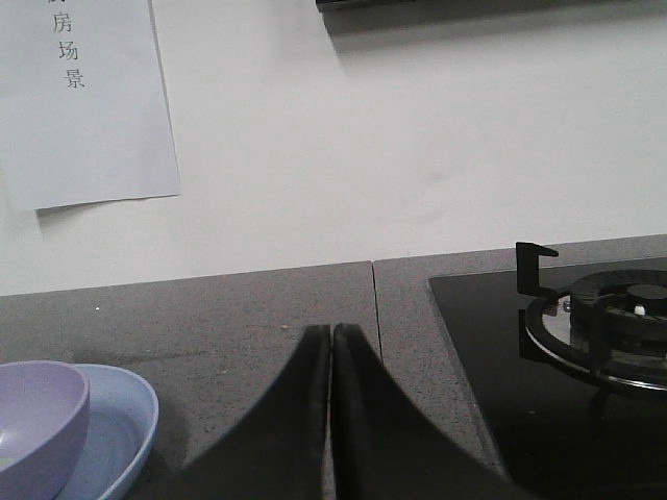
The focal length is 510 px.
Question: Compare the depth of the spot at pixel (180, 200) and the gas burner at (614, 314). Which is farther?
Answer: the spot at pixel (180, 200)

Question: How far off is the spot at pixel (305, 305) from whoever took this picture? Roughly is fine.
Answer: 21 in

Question: For this image, determine the depth of the spot at pixel (288, 217). Roughly is fine.
Answer: 26 in

Question: the spot at pixel (202, 160) further than 20 in from cam
Answer: yes

